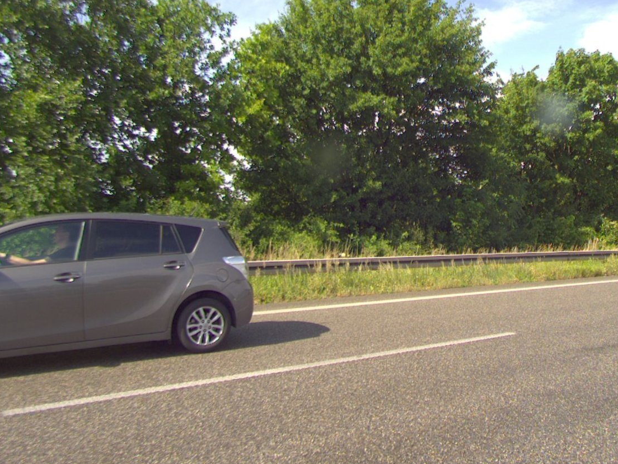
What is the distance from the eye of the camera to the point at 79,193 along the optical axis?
12842 mm

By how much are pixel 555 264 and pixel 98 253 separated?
13.7m

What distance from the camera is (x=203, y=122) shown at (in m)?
15.5

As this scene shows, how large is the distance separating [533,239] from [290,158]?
10191 millimetres

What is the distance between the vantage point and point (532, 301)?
10.6 meters

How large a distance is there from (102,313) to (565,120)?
69.2ft

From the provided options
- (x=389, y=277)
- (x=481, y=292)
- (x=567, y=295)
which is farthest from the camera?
(x=389, y=277)

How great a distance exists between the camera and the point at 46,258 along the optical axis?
6.18 meters

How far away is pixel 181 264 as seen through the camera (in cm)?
667

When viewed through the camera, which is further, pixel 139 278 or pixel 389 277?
pixel 389 277

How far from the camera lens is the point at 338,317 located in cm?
900

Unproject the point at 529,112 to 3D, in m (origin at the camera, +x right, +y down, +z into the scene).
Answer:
(9.14, -4.77, 21.98)

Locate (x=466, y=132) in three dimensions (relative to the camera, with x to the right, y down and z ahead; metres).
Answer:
(5.99, -3.65, 20.52)

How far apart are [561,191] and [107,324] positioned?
25.4 m

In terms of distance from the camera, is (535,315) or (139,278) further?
(535,315)

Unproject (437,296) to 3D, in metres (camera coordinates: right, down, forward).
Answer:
(2.75, 1.32, 11.64)

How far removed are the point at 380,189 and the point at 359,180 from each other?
1978mm

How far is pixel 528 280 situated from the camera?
15080 mm

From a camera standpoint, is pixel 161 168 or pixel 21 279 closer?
pixel 21 279

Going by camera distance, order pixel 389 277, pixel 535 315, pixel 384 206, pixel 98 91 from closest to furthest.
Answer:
pixel 535 315 < pixel 389 277 < pixel 98 91 < pixel 384 206

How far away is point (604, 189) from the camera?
2396 centimetres

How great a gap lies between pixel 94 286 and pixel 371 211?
13.2m

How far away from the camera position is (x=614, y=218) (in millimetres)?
24979
